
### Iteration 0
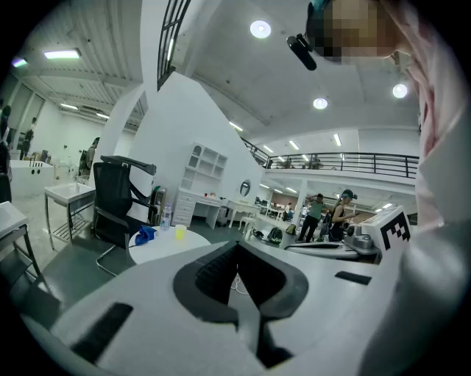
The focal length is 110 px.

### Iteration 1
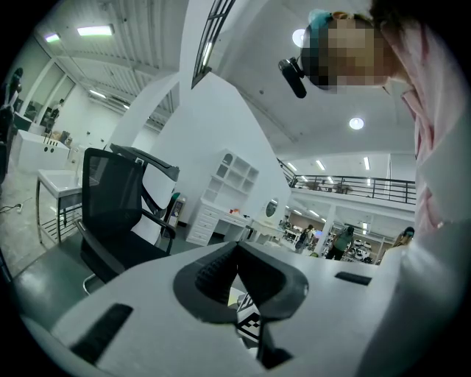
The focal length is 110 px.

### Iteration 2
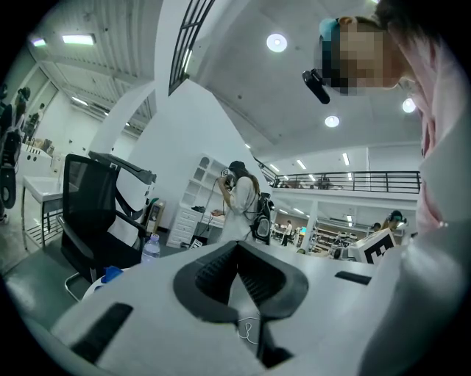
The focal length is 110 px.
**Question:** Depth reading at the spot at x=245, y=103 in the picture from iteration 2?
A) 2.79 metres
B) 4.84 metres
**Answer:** B)

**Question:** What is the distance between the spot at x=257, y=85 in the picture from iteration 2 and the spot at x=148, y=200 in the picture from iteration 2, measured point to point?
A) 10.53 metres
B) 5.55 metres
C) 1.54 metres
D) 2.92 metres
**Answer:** B)

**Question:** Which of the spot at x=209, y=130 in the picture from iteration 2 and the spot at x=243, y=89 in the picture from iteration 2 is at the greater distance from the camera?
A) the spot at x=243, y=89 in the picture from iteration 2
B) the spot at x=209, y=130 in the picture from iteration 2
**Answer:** A)

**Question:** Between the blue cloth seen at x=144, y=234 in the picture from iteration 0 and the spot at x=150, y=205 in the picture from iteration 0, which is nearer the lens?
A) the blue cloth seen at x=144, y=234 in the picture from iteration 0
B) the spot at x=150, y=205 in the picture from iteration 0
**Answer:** A)

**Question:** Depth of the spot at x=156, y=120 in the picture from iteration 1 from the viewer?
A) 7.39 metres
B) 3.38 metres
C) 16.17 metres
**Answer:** B)

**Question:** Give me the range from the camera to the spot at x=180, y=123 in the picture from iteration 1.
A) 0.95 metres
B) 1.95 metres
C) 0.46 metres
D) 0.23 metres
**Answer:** B)

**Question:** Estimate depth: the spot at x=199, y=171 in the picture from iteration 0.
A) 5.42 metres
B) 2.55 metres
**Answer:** B)

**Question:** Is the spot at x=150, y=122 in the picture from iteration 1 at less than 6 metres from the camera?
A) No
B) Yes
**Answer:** B)

